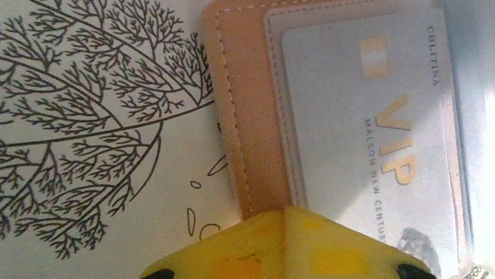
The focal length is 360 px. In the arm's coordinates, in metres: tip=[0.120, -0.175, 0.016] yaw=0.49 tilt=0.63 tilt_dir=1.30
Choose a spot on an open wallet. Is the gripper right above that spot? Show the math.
Open wallet: at (243, 105)
Spot straight below the gripper: (276, 220)
Error right in the picture ≈ -0.011 m
Error up in the picture ≈ 0.032 m
Picture right, in the arm's axes = (cos(yaw), sin(yaw)) = (cos(0.49), sin(0.49)) = (0.882, 0.471)
Picture up, in the arm's axes = (-sin(yaw), cos(yaw)) = (-0.471, 0.882)
Move = error right × picture right + error up × picture up = -0.011 × (0.882, 0.471) + 0.032 × (-0.471, 0.882) = (-0.025, 0.023) m
New position = tip + move = (0.120, -0.175) + (-0.025, 0.023) = (0.095, -0.152) m
Length of the move = √((-0.025)² + 0.023²) = 0.034 m
Lined up (within 0.02 m)? 0.034 ≥ 0.02, so no
